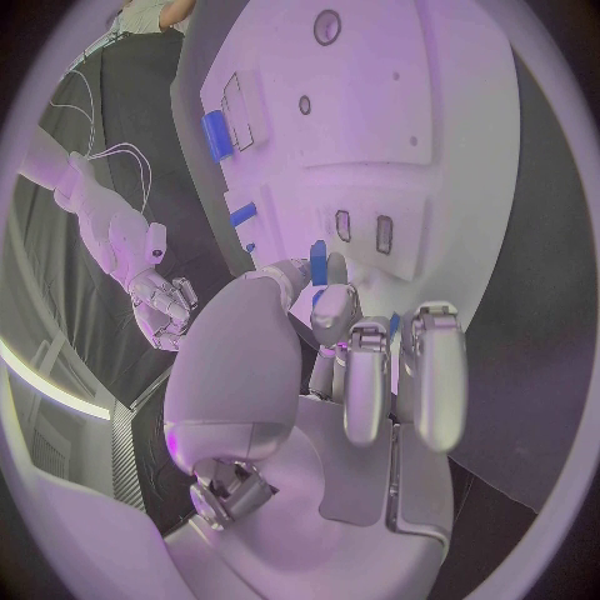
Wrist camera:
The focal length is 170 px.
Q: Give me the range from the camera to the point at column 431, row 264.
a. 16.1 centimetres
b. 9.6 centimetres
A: b
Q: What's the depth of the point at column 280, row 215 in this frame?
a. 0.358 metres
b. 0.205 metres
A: b
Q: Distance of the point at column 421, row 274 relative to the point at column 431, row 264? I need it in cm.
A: 1.1 centimetres
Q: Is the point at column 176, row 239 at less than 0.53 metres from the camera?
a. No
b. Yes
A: a
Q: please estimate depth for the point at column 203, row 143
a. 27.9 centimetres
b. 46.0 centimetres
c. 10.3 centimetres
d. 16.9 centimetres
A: a
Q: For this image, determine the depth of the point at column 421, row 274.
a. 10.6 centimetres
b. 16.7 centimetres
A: a
